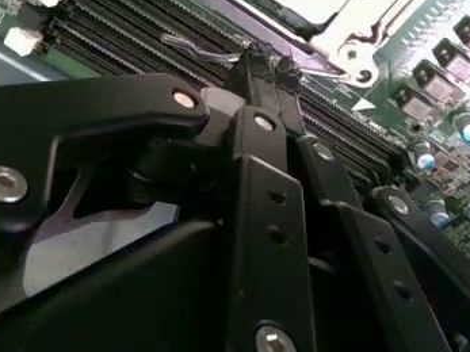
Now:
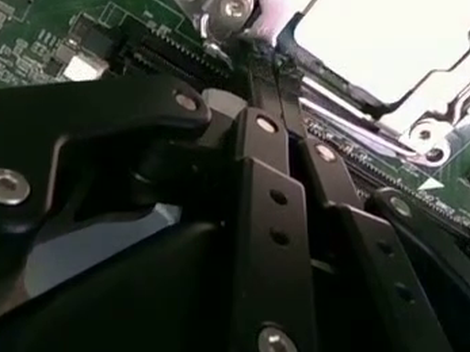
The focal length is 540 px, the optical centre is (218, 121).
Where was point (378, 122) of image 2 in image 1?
[310, 44]
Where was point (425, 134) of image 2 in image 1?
[352, 54]
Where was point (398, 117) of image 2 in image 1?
[327, 38]
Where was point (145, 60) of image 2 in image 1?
out of view
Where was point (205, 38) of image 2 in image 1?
out of view
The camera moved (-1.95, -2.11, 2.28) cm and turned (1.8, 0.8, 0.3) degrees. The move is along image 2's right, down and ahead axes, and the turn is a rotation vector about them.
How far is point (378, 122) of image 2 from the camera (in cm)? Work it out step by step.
Match in image 1: (310, 44)
Lens distortion: small
Corrected for the turn = (310, 44) rotated by (-1.8, -0.8, -0.3) degrees = (302, 61)
Parallax in x = 302 - 378 = -76 px
Pixels from centre = 302 - 218 = 84 px
Depth = (focal length * move right - pixels from centre * move ahead) / parallax = (540 * (-1.95) - 84 * 2.28) / (-76) = (-1053 - 191.52) / (-76) = -1244.52 / (-76) = 16.4 cm
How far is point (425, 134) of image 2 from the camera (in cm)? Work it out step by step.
Match in image 1: (352, 54)
Lens distortion: small
Corrected for the turn = (352, 54) rotated by (-1.8, -0.8, -0.3) degrees = (343, 71)
Parallax in x = 343 - 425 = -82 px
Pixels from centre = 343 - 218 = 125 px
Depth = (focal length * move right - pixels from centre * move ahead) / parallax = (540 * (-1.95) - 125 * 2.28) / (-82) = (-1053 - 285) / (-82) = -1338 / (-82) = 16.3 cm
